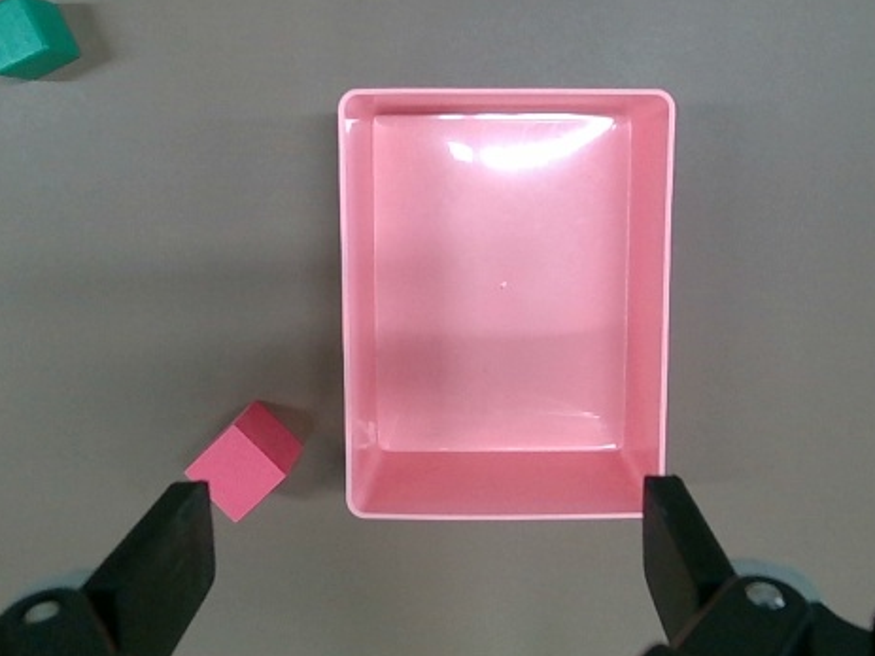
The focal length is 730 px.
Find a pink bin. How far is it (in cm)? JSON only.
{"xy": [507, 210], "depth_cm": 62.2}
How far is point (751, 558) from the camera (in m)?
0.654
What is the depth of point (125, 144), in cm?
61.8
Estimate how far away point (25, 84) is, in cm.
61.3
